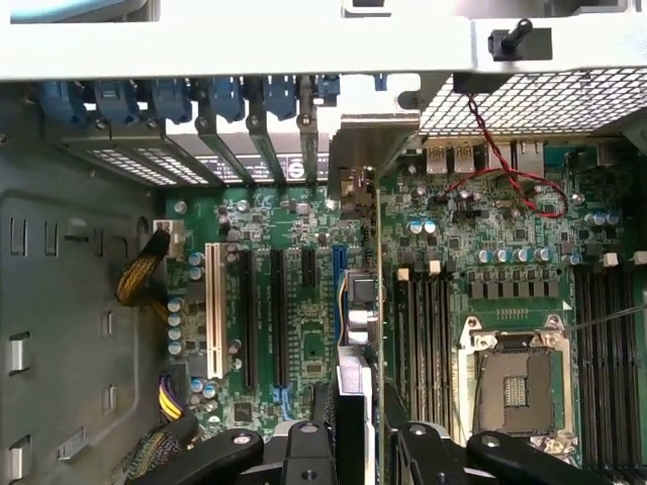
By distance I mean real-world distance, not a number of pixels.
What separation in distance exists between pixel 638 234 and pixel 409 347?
0.176m

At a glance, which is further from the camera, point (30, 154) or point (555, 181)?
point (555, 181)

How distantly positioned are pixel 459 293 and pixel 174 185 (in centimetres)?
20.2

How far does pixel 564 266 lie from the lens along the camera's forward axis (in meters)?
0.270

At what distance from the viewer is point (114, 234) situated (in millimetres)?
217

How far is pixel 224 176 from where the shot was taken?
24.2 centimetres

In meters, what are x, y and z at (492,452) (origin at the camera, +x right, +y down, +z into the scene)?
(0.038, 0.045, 0.087)

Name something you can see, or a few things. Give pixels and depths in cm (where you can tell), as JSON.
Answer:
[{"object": "green motherboard", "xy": [303, 333], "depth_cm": 26.6}, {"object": "gpu", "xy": [360, 313]}]

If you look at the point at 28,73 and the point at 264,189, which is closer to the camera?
the point at 28,73

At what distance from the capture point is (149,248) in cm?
20.5

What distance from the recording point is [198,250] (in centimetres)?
26.7

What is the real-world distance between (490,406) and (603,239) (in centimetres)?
13.8

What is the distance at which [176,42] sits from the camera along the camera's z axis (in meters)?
0.117

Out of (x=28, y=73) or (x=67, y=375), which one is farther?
(x=67, y=375)

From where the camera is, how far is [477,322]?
0.267m

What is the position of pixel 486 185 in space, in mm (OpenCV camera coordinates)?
(112, -42, 270)

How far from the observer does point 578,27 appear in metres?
0.120

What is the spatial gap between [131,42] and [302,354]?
204 mm
